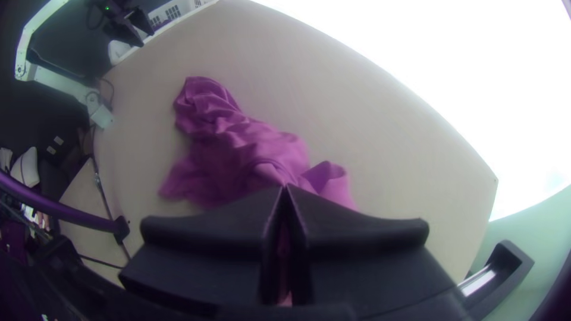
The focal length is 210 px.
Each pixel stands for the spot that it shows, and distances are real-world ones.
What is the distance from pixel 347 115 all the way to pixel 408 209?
23.1 centimetres

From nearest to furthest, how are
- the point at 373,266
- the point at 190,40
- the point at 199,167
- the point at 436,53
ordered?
the point at 373,266 → the point at 199,167 → the point at 436,53 → the point at 190,40

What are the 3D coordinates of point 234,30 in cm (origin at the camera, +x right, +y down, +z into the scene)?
(-16.6, -34.1, 58.3)

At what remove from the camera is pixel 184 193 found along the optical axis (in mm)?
331

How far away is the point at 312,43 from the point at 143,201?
58.1cm

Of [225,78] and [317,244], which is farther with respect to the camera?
[225,78]

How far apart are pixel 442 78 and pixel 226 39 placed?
669 mm

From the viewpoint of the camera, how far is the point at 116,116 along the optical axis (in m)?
0.432

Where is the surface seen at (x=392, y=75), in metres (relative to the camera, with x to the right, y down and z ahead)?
(0.286, -0.162, 0.479)

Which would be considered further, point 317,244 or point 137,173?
point 137,173

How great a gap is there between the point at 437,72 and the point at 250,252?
66.9 centimetres

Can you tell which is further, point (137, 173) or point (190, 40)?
point (190, 40)

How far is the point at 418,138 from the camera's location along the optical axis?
38.8 centimetres

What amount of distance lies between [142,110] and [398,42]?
2.508 feet

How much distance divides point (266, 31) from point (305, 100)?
30.1 cm

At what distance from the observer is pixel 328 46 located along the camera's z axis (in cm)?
53.2

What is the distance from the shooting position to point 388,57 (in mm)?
561

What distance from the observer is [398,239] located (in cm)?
3.6

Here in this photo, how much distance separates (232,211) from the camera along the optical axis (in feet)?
0.194

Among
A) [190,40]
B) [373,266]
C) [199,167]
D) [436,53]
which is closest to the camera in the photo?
[373,266]

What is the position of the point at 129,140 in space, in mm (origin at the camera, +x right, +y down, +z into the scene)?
(-386, 11, 395)

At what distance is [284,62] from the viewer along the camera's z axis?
0.498 meters

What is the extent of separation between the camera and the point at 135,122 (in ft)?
1.380
